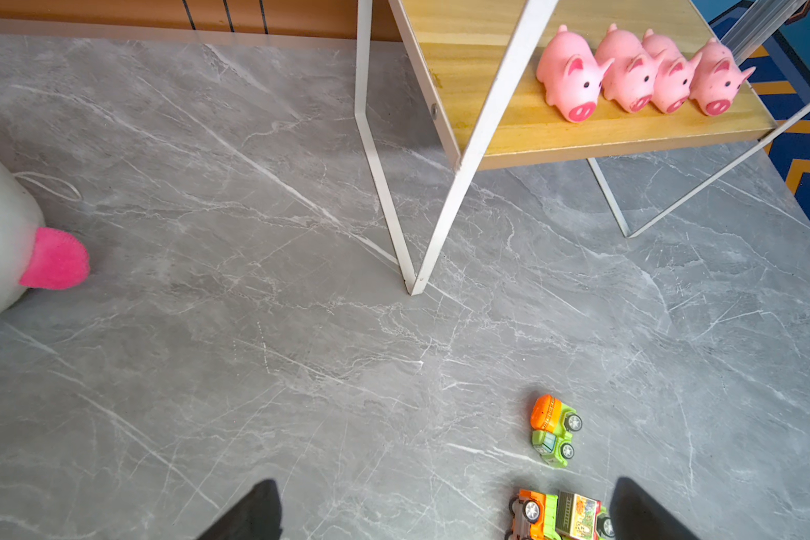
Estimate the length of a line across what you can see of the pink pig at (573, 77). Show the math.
Physical size: about 3.9 cm
Edges: (541, 56), (598, 94)
Apparent size = sqrt((598 - 541)^2 + (94 - 56)^2) = 69 px
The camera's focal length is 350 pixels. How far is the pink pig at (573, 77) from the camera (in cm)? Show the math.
Depth = focal length * physical size / apparent size = 350 * 3.9 / 69 = 19.8 cm
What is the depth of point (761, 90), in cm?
63.4
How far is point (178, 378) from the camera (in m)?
0.252
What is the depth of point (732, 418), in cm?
37.7
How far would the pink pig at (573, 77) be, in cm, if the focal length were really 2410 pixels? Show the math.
Depth = focal length * physical size / apparent size = 2410 * 3.9 / 69 = 136.2 cm
